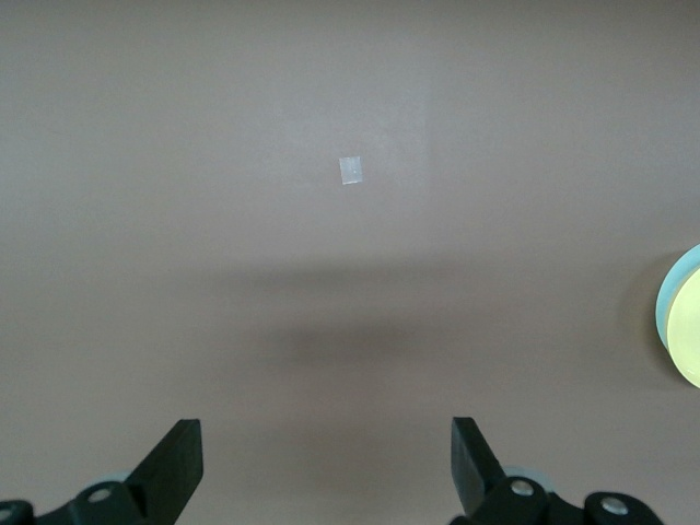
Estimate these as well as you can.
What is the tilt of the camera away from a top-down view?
9°.
